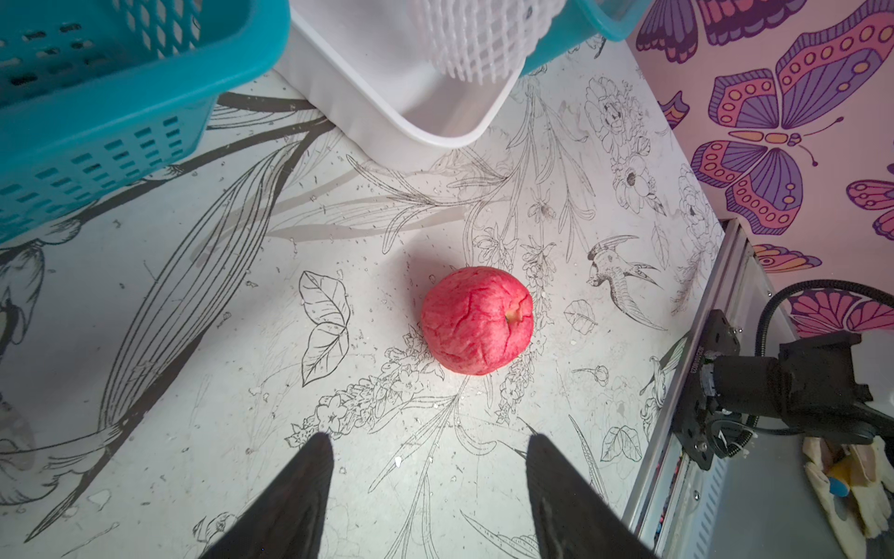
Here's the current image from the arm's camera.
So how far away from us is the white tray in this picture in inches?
6.7 inches
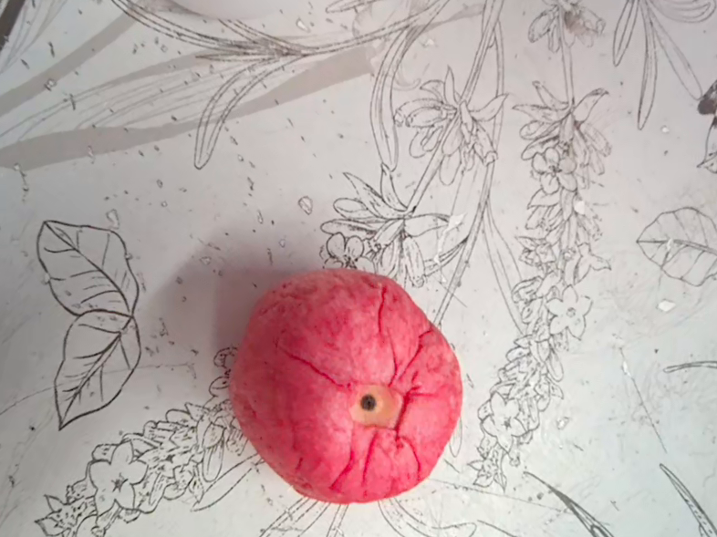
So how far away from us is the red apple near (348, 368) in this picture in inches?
6.5 inches
